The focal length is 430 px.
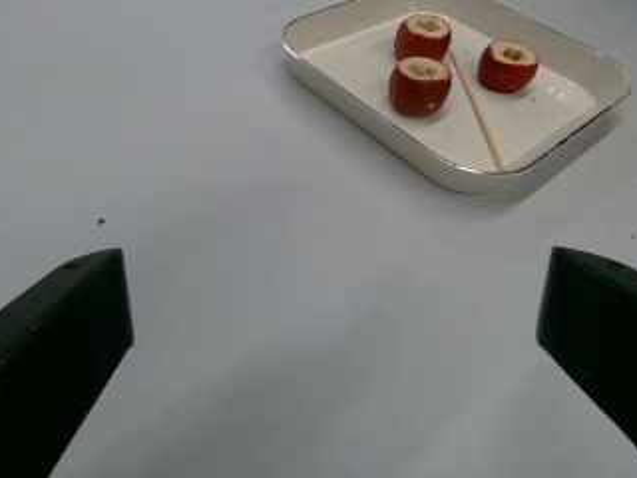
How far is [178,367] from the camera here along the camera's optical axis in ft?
0.439

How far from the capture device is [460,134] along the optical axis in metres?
0.219

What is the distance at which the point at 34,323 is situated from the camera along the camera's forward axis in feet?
0.200

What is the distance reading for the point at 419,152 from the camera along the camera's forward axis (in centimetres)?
18.9

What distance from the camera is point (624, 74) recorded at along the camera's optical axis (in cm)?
24.2

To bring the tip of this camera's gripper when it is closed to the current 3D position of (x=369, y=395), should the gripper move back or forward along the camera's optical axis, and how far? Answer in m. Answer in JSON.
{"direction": "forward", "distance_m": 0.022}

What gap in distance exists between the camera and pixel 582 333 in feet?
0.269

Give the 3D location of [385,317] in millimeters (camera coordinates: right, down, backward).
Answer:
(23, 28, -154)

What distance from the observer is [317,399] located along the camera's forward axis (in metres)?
0.134

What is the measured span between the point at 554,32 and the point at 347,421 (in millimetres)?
257

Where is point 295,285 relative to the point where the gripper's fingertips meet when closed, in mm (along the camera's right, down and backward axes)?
(-10, 9, -44)

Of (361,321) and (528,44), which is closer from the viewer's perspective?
(361,321)

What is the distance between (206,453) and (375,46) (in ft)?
0.779

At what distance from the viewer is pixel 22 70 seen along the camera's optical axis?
0.218m

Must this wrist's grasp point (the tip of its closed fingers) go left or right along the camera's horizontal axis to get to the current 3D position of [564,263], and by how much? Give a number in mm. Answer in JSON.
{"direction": "right", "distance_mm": 45}

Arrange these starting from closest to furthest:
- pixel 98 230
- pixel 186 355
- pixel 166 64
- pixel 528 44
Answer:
pixel 186 355 → pixel 98 230 → pixel 166 64 → pixel 528 44

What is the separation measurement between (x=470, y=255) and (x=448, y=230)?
14mm

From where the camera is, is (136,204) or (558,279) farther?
(136,204)

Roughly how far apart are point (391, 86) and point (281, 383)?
15.5cm

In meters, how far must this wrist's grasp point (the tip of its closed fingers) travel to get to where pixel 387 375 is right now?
0.050

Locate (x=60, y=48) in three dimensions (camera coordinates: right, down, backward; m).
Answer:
(-0.146, -0.108, -0.234)

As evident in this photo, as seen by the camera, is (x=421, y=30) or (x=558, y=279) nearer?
(x=558, y=279)

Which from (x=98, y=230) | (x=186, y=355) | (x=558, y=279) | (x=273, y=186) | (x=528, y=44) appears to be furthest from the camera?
(x=528, y=44)

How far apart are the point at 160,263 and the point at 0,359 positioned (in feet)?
0.341

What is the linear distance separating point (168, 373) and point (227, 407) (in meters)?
0.022

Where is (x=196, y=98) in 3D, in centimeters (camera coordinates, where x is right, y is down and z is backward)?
(-6.3, -7.3, -21.9)

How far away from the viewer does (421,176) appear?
20.1 centimetres
